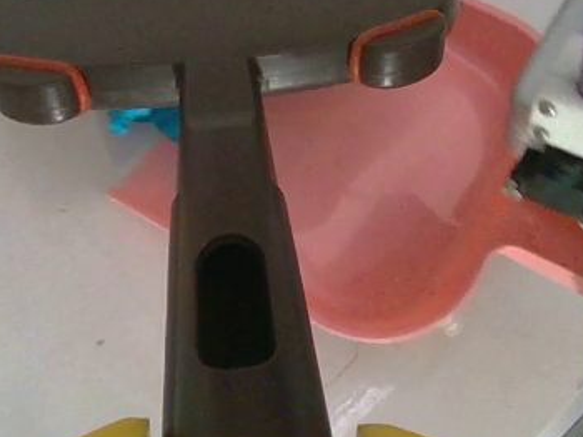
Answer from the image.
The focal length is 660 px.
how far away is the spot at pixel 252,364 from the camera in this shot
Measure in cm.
9.8 centimetres.
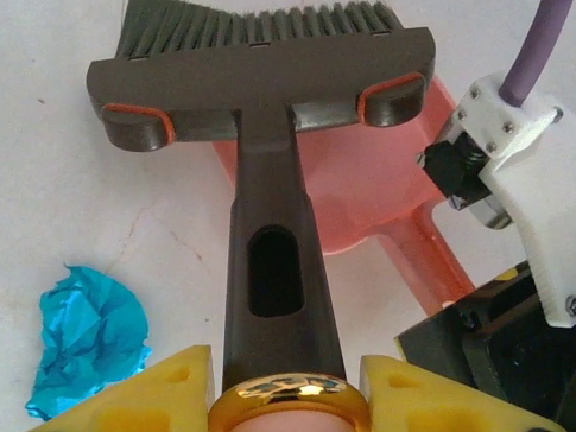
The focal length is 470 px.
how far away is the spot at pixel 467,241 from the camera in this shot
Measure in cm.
29.7 centimetres.
